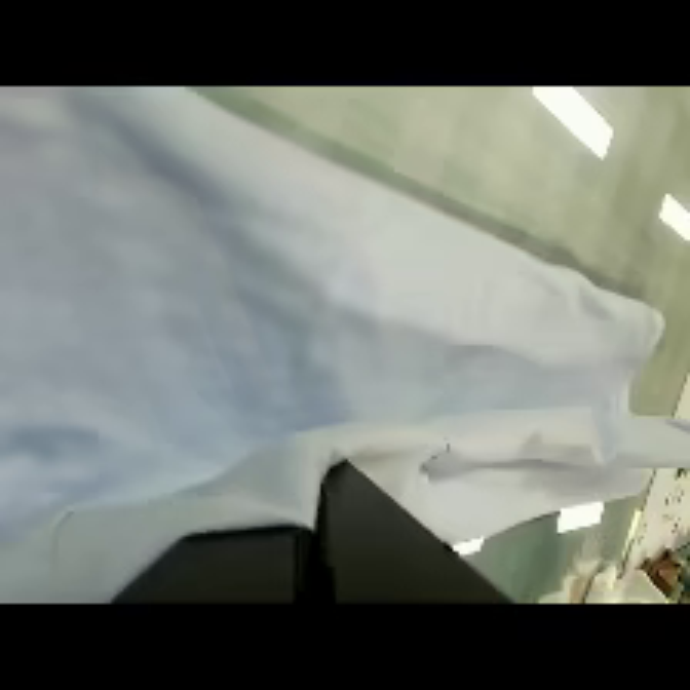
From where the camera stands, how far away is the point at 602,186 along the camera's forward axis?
51.1 centimetres

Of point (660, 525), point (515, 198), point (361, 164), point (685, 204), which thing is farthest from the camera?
point (660, 525)

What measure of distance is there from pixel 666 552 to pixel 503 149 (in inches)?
34.30

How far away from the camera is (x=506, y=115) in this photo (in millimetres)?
389

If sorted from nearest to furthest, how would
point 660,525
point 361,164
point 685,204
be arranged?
point 361,164, point 685,204, point 660,525

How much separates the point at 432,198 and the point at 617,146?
0.752 ft

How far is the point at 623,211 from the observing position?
554mm

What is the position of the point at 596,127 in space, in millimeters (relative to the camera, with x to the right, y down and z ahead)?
(177, -148, 477)

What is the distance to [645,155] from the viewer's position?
0.558 m

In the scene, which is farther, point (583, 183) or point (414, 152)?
point (583, 183)

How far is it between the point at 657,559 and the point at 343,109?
943 millimetres

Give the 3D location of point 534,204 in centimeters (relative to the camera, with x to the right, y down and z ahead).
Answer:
(12.7, -9.1, 44.0)

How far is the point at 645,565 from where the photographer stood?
97.3cm

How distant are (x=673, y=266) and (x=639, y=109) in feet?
0.700

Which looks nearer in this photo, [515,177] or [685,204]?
[515,177]

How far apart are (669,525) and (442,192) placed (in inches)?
33.39

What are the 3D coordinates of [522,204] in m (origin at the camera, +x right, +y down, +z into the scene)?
(0.116, -0.088, 0.429)

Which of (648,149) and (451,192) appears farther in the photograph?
(648,149)

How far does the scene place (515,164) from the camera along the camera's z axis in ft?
1.346

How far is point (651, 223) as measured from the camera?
1.995ft

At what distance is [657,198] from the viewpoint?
1.985 ft

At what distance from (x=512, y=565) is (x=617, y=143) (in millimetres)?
323

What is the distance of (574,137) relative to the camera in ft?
1.500
